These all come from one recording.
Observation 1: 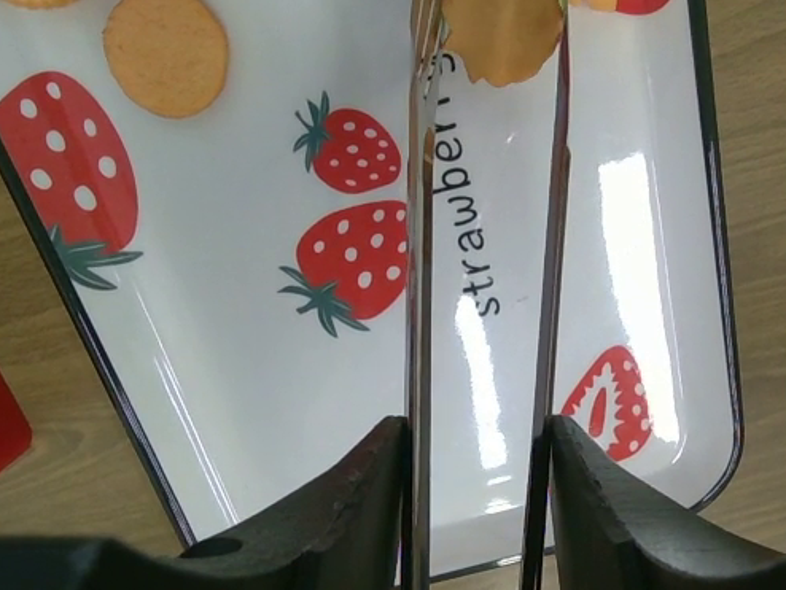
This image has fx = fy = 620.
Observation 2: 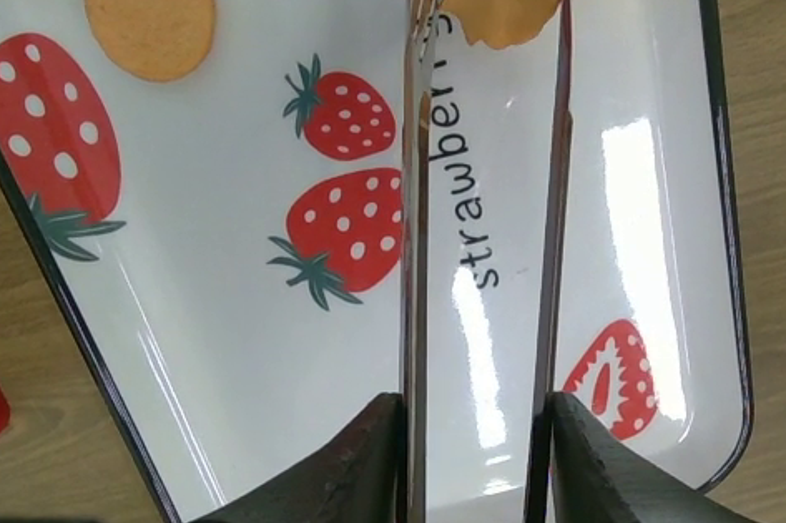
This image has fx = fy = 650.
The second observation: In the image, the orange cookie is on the left.
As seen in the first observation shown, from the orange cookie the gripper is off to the right.
